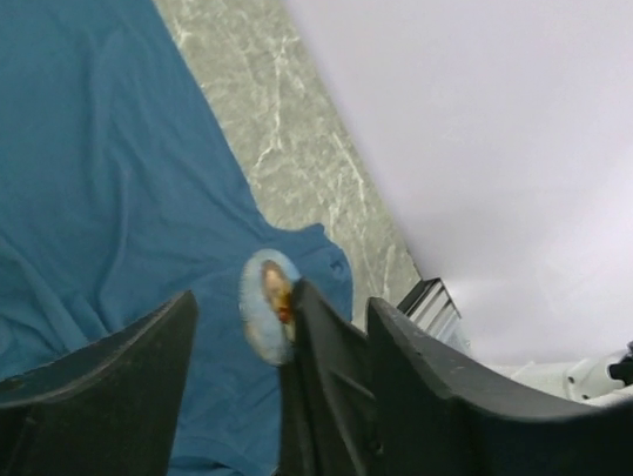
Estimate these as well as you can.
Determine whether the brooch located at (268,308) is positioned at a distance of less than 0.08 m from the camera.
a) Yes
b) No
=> b
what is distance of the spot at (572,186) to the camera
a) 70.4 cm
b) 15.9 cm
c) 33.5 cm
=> a
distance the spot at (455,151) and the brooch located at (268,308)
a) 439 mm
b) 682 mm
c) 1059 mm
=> b
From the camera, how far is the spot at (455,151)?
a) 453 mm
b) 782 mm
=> b
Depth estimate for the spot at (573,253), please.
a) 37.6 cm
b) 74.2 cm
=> b
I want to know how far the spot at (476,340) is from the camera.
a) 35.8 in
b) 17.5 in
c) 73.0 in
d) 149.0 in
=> a
